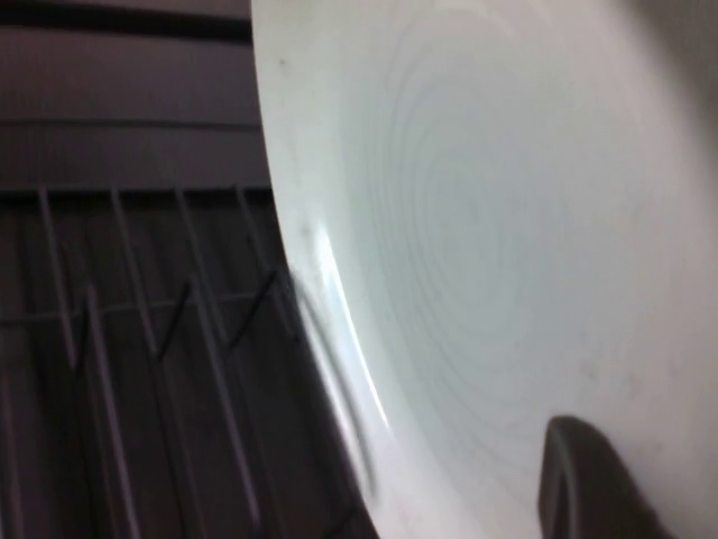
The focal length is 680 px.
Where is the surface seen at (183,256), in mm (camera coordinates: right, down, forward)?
(-85, -14, 335)

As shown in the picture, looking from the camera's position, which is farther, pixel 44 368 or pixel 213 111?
pixel 213 111

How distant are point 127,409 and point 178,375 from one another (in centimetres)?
2.7

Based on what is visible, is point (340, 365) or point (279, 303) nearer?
point (340, 365)

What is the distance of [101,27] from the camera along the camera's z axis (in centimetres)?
40.3

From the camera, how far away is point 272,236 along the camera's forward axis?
0.36 m

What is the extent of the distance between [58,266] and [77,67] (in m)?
0.14

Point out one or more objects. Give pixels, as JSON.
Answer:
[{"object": "plate", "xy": [504, 246]}]

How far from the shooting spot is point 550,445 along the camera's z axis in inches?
4.35

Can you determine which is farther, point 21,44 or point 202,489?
point 21,44

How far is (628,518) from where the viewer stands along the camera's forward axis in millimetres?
84

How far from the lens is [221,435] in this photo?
11.47 inches

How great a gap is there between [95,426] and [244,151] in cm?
17.7

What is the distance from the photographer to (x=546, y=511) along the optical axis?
0.366 feet

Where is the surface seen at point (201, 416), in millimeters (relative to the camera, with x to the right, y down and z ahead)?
(-66, 56, 292)

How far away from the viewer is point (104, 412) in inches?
11.09

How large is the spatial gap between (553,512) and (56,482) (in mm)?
216

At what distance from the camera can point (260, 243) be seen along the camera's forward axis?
0.35m
